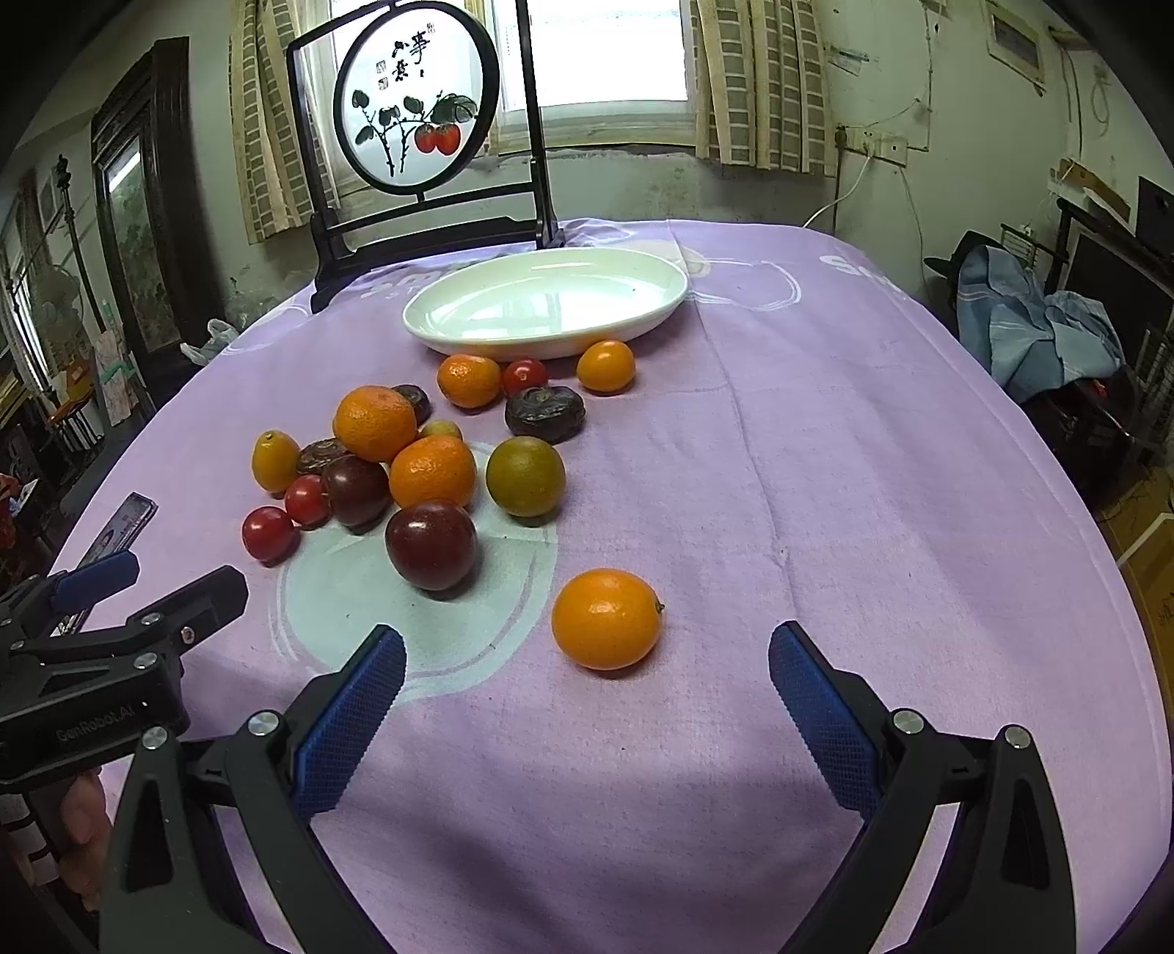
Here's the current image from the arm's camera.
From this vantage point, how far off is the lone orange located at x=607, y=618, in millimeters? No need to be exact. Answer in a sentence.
The lone orange located at x=607, y=618 has a depth from the camera of 147 mm.
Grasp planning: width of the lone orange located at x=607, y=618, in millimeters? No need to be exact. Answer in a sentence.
A grasp on the lone orange located at x=607, y=618 requires a jaw opening of about 39 mm.
